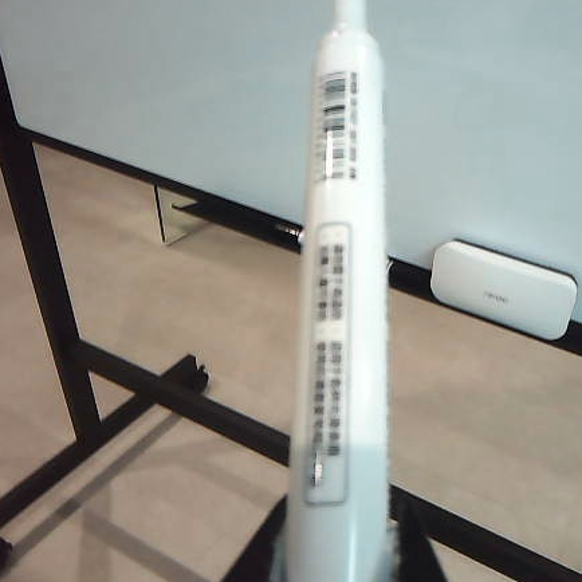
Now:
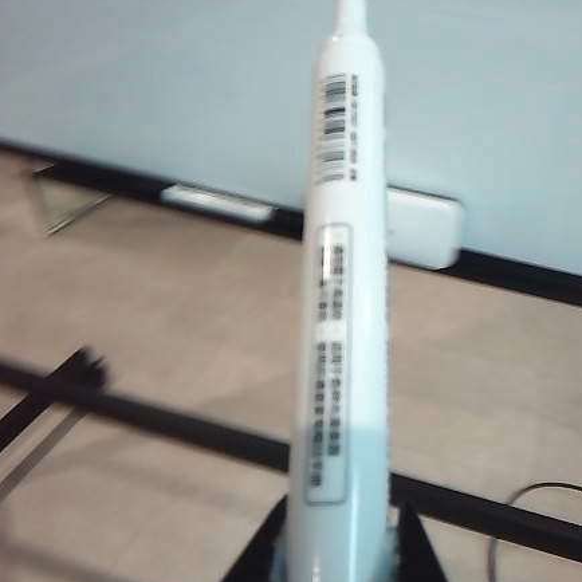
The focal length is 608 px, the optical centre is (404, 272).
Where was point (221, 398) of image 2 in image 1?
hidden
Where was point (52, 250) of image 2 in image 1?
[175, 257]
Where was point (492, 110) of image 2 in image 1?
out of view
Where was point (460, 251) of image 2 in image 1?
[568, 323]
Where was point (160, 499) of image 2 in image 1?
[244, 508]
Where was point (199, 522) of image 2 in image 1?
hidden
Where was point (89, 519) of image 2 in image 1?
[179, 516]
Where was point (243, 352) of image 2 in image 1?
hidden
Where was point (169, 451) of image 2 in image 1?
[257, 462]
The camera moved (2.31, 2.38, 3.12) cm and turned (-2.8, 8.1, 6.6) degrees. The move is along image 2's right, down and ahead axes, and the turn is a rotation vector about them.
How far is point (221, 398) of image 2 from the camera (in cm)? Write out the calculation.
Same point in image 1: hidden, so can't triangulate
Depth: about 128.9 cm
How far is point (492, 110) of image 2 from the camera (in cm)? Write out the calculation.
Same point in image 1: out of view, so can't triangulate
Depth: about 46.7 cm
